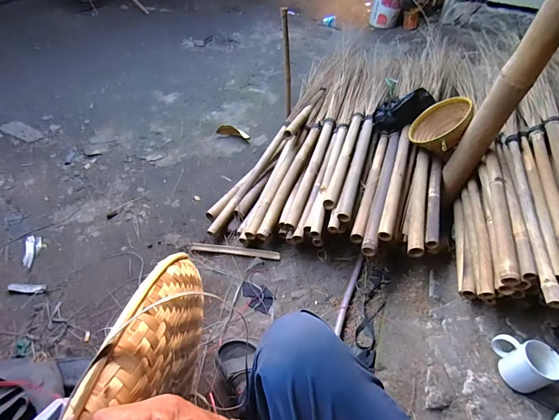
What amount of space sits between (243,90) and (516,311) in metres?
1.662

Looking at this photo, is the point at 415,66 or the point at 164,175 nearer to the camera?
the point at 164,175

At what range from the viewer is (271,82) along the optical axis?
1.991m

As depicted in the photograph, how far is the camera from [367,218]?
93.5 cm

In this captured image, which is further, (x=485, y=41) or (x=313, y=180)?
(x=485, y=41)

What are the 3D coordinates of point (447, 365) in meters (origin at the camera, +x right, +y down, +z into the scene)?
(0.386, 0.356, 0.743)

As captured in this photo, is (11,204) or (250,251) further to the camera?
(11,204)

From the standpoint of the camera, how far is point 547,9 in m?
0.716

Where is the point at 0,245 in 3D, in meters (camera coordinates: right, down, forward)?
(-0.905, 0.115, 1.050)

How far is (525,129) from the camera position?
102.3cm

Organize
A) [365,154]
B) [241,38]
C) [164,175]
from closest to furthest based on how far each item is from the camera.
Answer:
[365,154], [164,175], [241,38]

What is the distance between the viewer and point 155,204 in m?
1.231

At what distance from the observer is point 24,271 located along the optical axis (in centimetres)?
99.7

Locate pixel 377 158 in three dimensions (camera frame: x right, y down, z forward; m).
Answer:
(0.354, -0.186, 1.164)

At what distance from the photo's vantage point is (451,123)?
109.0 cm

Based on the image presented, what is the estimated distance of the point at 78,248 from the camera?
1072mm

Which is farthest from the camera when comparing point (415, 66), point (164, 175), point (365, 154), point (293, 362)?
point (415, 66)

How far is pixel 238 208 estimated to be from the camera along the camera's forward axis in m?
1.121

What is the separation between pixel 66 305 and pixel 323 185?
2.758 ft

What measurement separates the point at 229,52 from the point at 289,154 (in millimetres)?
1372

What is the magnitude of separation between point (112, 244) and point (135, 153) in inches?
19.68

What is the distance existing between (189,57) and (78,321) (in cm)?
179.5

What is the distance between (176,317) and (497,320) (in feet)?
2.620
